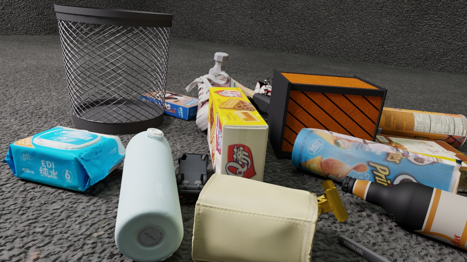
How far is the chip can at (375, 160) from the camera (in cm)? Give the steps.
Edge pixels: (293, 145), (457, 186)
True size across the view ≈ 26.0 cm
Size in the image = √((457 − 293)² + (186 − 145)²) = 169 px
Focal length ≈ 330 px
Distance from the camera = focal length × true size ÷ size in the image = 330 × 26.0 ÷ 169 = 50.8 cm
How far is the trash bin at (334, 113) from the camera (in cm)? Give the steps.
Edge pixels: (266, 111), (382, 111)
True size across the view ≈ 22.4 cm
Size in the image = 382 − 266 = 116 px
Distance from the camera = focal length × true size ÷ size in the image = 330 × 22.4 ÷ 116 = 63.7 cm
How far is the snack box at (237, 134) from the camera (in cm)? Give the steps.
Edge pixels: (239, 88), (236, 175)
True size across the view ≈ 14.4 cm
Size in the image = √((239 − 236)² + (175 − 88)²) = 87 px
Distance from the camera = focal length × true size ÷ size in the image = 330 × 14.4 ÷ 87 = 54.6 cm
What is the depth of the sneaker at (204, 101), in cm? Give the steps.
Edge pixels: (226, 73), (197, 126)
True size across the view ≈ 13.7 cm
Size in the image = √((226 − 197)² + (126 − 73)²) = 60 px
Distance from the camera = focal length × true size ÷ size in the image = 330 × 13.7 ÷ 60 = 75.3 cm
